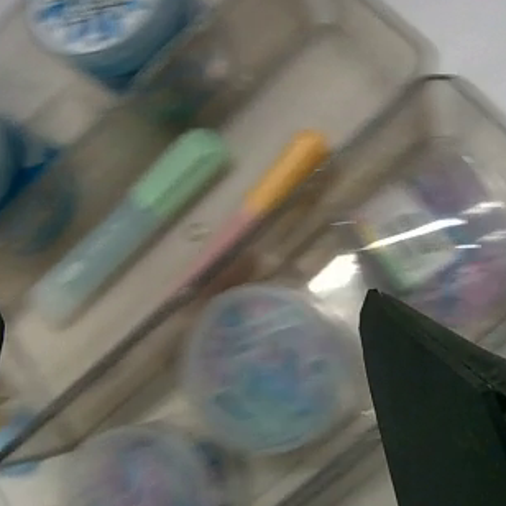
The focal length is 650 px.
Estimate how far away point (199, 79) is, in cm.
28.6
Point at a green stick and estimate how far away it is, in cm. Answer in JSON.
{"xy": [133, 230], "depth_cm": 29.8}
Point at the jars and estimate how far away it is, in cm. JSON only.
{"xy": [183, 469], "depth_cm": 23.0}
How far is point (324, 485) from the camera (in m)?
0.257
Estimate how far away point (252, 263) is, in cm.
27.0
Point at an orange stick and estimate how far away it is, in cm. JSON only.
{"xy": [268, 196], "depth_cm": 27.0}
